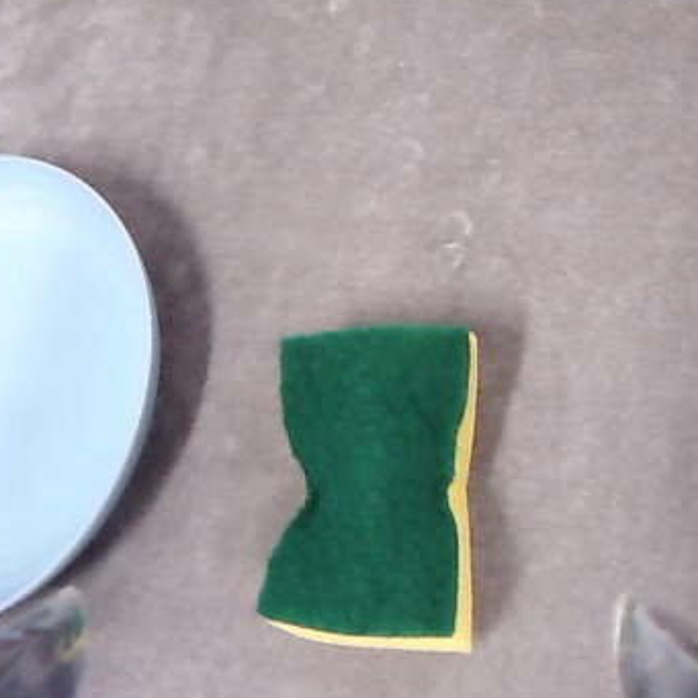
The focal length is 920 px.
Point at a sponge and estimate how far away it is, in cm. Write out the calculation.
Location: (371, 557)
Edge pixels: (364, 646), (372, 329)
Span in the image = sqrt((372 - 364)**2 + (646 - 329)**2) = 317 px
Real span ~ 10.1 cm
Distance from the camera = focal length * real span / span in the image = 920 * 10.1 / 317 = 29.3 cm
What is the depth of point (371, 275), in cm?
34.8
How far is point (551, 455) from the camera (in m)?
0.30
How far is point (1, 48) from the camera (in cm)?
46.0
